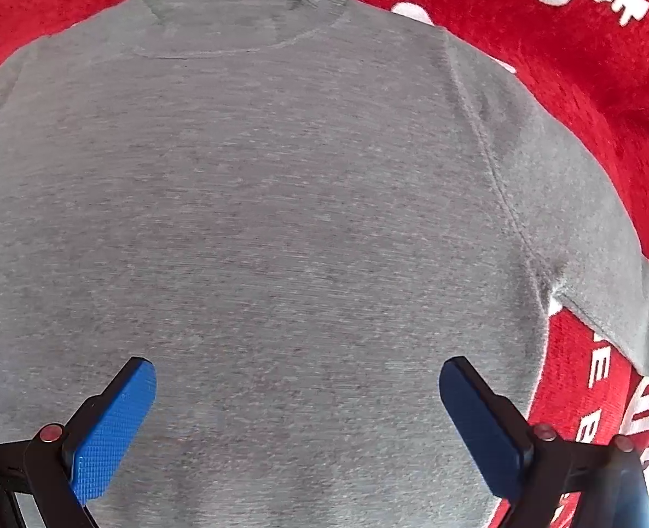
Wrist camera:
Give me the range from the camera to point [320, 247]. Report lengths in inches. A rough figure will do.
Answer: Approximately 7 in.
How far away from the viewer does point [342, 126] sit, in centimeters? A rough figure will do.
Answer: That's 18 cm.
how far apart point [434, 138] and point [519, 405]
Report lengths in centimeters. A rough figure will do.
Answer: It comes to 17 cm.
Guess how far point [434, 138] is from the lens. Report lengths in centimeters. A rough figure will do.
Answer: It's about 19 cm away.
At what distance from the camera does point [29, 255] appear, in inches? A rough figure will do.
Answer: It's about 6 in away.
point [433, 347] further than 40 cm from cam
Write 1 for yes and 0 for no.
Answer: 0
